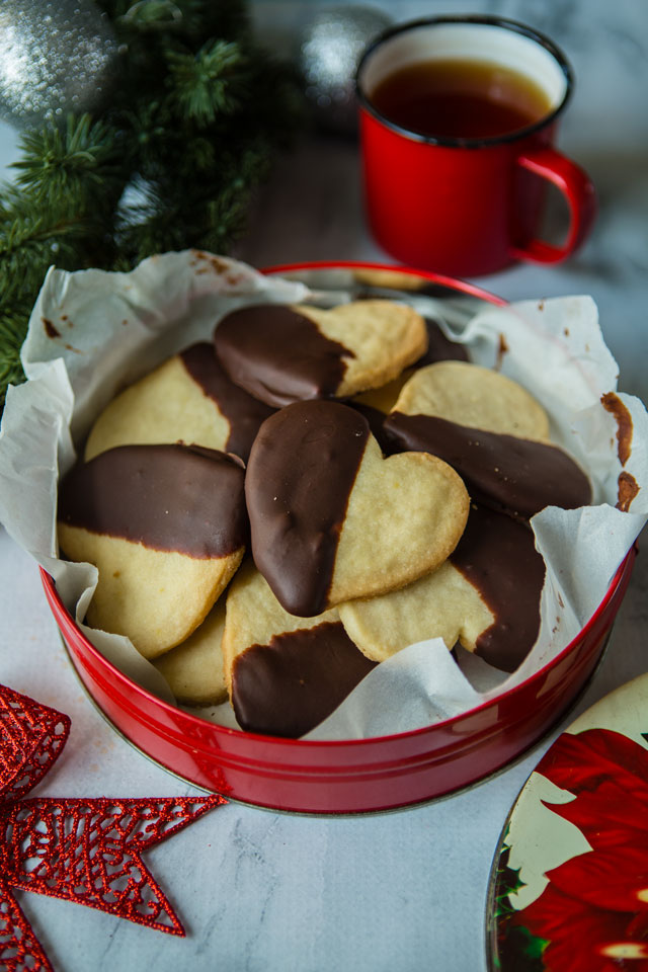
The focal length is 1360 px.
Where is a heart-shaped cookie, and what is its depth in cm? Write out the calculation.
Pixel: (344, 508)
Endpoints: (247, 476), (454, 547)
Apparent size = √((454 − 247)² + (547 − 476)²) = 219 px
Actual size ≈ 6.5 cm
Distance = focal length × actual size / apparent size = 1360 × 6.5 / 219 = 40.4 cm
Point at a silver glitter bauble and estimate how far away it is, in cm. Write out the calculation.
Pixel: (336, 62)
Endpoints: (325, 128), (347, 5)
Apparent size = √((347 − 325)² + (128 − 5)²) = 125 px
Actual size ≈ 5.3 cm
Distance = focal length × actual size / apparent size = 1360 × 5.3 / 125 = 57.7 cm
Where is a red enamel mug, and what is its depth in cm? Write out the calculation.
Pixel: (468, 170)
Endpoints: (439, 18), (492, 271)
Apparent size = √((492 − 439)² + (271 − 18)²) = 258 px
Actual size ≈ 10.1 cm
Distance = focal length × actual size / apparent size = 1360 × 10.1 / 258 = 53.2 cm
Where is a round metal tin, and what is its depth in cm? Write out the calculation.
Pixel: (349, 760)
Endpoints: (208, 789), (633, 550)
Apparent size = √((633 − 208)² + (789 − 550)²) = 488 px
Actual size ≈ 14.4 cm
Distance = focal length × actual size / apparent size = 1360 × 14.4 / 488 = 40.1 cm
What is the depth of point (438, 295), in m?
0.50
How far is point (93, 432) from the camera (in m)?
0.46
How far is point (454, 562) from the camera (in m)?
0.42
